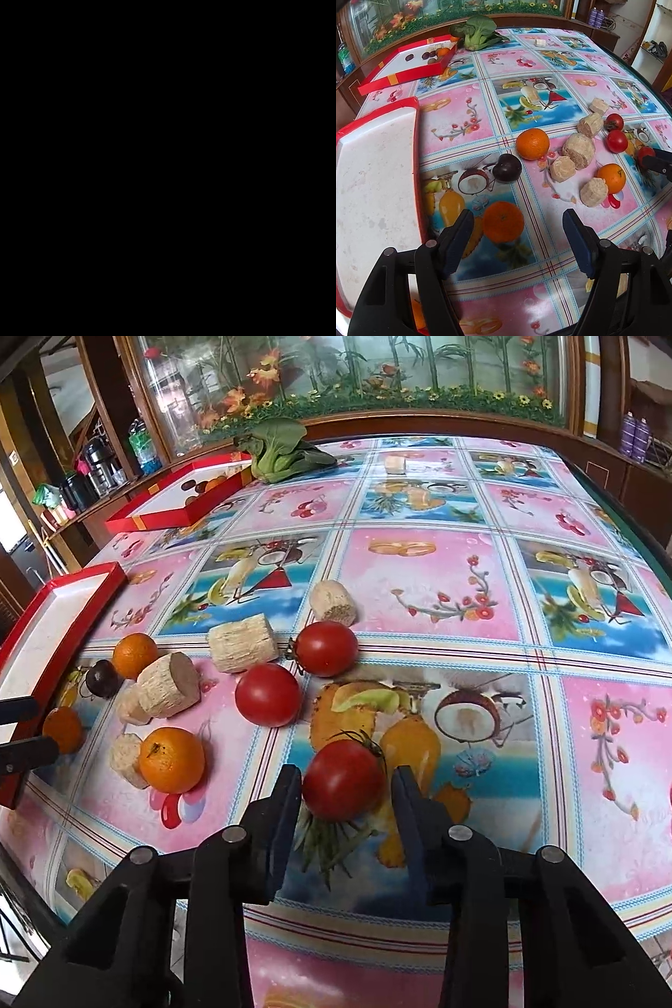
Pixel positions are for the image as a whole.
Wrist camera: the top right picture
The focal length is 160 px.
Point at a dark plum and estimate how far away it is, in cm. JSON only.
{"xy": [507, 171], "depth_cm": 14.9}
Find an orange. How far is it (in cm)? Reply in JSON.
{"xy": [503, 221], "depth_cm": 11.9}
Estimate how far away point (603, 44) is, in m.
1.049
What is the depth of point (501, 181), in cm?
15.4
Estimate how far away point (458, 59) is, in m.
0.295
